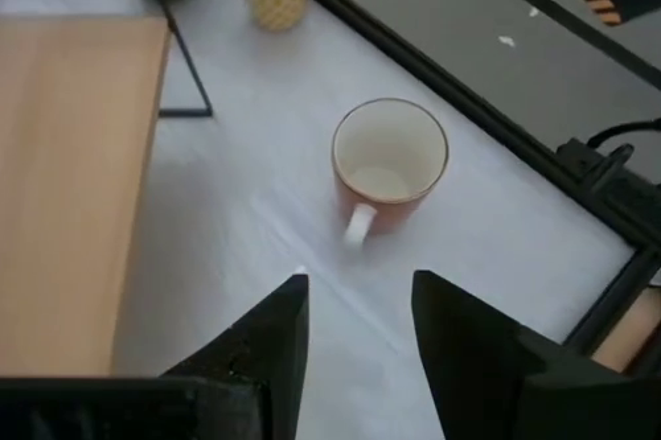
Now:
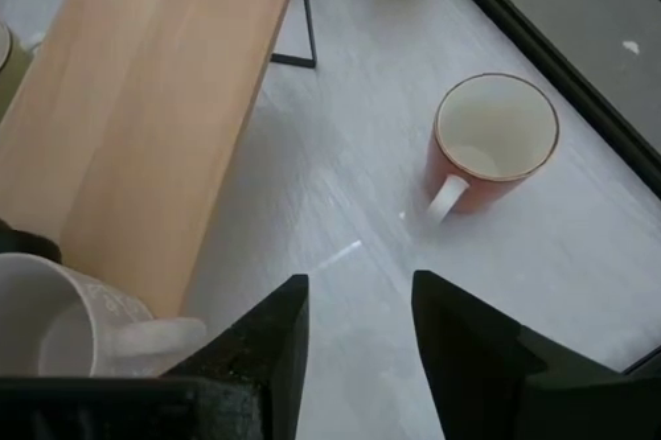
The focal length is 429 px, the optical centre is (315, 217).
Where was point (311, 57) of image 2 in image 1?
[205, 106]
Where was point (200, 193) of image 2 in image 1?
[101, 277]
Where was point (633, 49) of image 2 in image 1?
[509, 43]
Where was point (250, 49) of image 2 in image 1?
[130, 116]
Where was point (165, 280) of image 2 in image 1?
hidden
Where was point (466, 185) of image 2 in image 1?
[374, 211]
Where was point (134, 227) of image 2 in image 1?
[32, 330]
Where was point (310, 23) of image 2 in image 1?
[195, 75]
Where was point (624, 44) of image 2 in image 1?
[500, 39]
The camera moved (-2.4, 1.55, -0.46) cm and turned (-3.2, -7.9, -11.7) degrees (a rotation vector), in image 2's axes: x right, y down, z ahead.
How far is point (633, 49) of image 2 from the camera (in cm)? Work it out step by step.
In image 1: (509, 43)
Lens distortion: small
With the camera's turn undone = (509, 43) rotated by (3.2, 7.9, 11.7) degrees = (629, 53)
Shift in x = 629 − 633 = -4 px, too small to triangulate
Estimated depth ≈ 138.5 cm
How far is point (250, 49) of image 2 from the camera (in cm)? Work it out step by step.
In image 1: (130, 116)
Lens distortion: small
With the camera's turn undone = (130, 116) rotated by (3.2, 7.9, 11.7) degrees = (219, 67)
Shift in x = 219 − 250 = -31 px
Pixels from centre = 219 − 315 = -96 px
Depth = (focal length × move right − pixels from centre × move ahead) / shift = (429 × (-2.4) − (-96) × (-0.46)) / (-31) = (-1029.6 − 44.16) / (-31) = -1073.76 / (-31) = 34.6 cm
